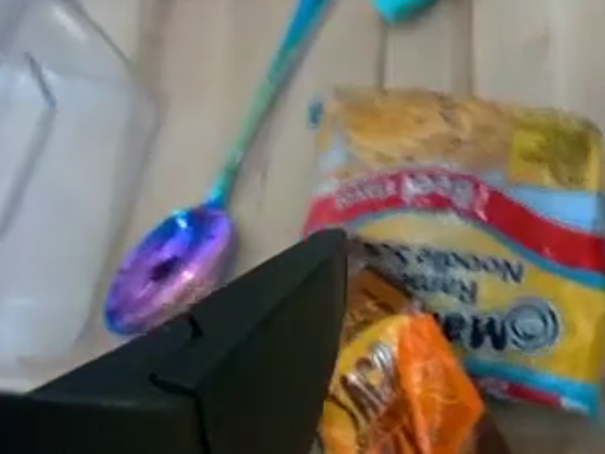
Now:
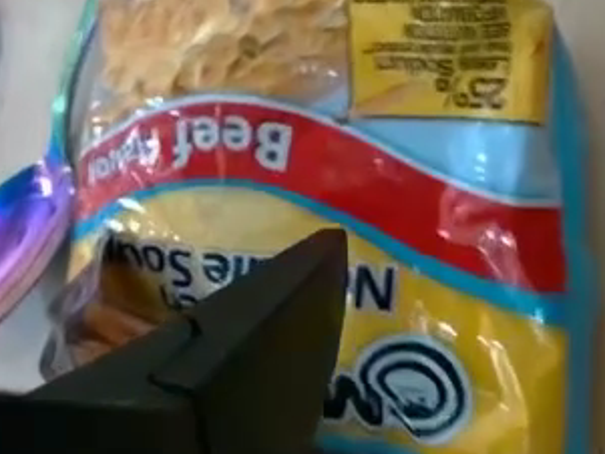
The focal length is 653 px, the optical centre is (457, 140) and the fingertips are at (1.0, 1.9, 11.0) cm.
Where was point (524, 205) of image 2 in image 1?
[593, 234]
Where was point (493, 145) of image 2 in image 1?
[578, 204]
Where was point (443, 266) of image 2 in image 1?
[549, 262]
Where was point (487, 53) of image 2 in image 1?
[578, 161]
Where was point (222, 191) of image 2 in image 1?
[431, 216]
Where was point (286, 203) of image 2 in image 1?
[468, 225]
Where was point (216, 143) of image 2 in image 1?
[431, 190]
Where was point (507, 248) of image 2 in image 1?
[583, 254]
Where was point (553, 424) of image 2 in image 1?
[603, 342]
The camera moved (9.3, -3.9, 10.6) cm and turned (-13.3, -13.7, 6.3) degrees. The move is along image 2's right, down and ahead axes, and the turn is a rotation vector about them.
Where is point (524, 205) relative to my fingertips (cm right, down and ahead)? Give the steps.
Match in image 1: (593, 234)
Lens distortion: small
Corrected for the turn = (593, 234) rotated by (13.3, 13.7, -6.3) degrees = (769, 57)
Parallax in x = 769 - 524 = 245 px
Pixels from centre = 769 - 457 = 312 px
Depth = (focal length * move right - pixels from centre * move ahead) / parallax = (653 * 9.3 - 312 * 10.6) / 245 = (6072.9 - 3307.2) / 245 = 2765.7 / 245 = 11.3 cm
Right of the camera = (x - centre x) * depth / focal length = (524 - 457) * 11.3 / 653 = 1.2 cm
Down from the camera = (y - centre y) * depth / focal length = (205 - 140) * 11.3 / 653 = 1.1 cm
Offset = (right, down, depth) - fingertips = (1.2, 1.1, 11.3) - (1.0, 1.9, 11.0) = (0.2, -0.8, 0.3) cm
Is that point where the fingertips would close? maybe
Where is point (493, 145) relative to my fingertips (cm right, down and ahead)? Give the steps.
Match in image 1: (578, 204)
Lens distortion: small
Corrected for the turn = (578, 204) rotated by (13.3, 13.7, -6.3) degrees = (751, 26)
Parallax in x = 751 - 493 = 258 px
Pixels from centre = 751 - 457 = 294 px
Depth = (focal length * move right - pixels from centre * move ahead) / parallax = (653 * 9.3 - 294 * 10.6) / 258 = (6072.9 - 3116.4) / 258 = 2956.5 / 258 = 11.5 cm
Right of the camera = (x - centre x) * depth / focal length = (493 - 457) * 11.5 / 653 = 0.6 cm
Down from the camera = (y - centre y) * depth / focal length = (145 - 140) * 11.5 / 653 = 0.1 cm
Offset = (right, down, depth) - fingertips = (0.6, 0.1, 11.5) - (1.0, 1.9, 11.0) = (-0.4, -1.8, 0.5) cm
Is that point where the fingertips would close? maybe
